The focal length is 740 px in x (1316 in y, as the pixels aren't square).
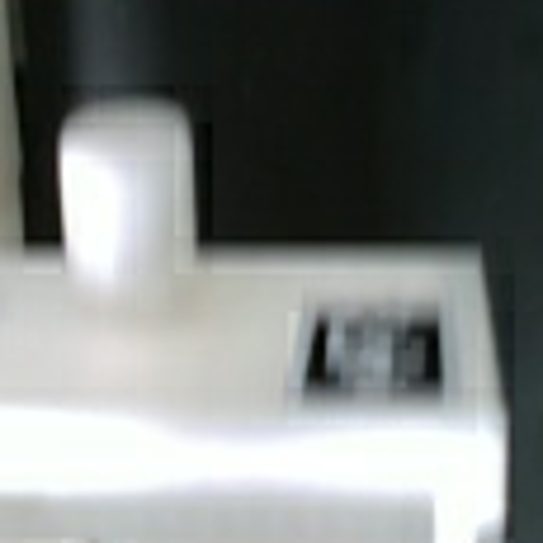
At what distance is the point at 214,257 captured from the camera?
7.62 inches

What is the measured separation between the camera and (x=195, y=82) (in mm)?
186

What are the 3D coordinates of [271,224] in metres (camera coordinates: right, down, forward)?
(0.000, -0.007, 0.189)

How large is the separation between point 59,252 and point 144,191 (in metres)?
0.097

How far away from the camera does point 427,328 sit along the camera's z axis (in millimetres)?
114

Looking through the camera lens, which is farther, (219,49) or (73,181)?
(219,49)

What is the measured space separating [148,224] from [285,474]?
0.100 ft

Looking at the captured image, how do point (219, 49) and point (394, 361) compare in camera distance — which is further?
point (219, 49)

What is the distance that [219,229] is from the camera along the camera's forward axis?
0.629ft

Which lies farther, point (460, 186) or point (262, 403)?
point (460, 186)

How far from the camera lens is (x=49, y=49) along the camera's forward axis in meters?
0.191

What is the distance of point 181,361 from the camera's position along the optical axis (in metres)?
0.111

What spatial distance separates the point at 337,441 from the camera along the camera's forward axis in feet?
0.317

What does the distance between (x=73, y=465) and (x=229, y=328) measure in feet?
0.085

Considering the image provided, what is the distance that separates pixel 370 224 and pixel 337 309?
0.067 m

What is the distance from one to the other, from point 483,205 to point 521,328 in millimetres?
21

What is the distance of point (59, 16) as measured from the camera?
189mm

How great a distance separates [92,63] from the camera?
7.48 inches

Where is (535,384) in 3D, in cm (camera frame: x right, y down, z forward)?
(6.7, 1.6, 18.3)

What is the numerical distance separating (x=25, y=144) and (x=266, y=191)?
0.060 metres

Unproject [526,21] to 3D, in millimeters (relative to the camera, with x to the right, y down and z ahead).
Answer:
(60, -33, 169)
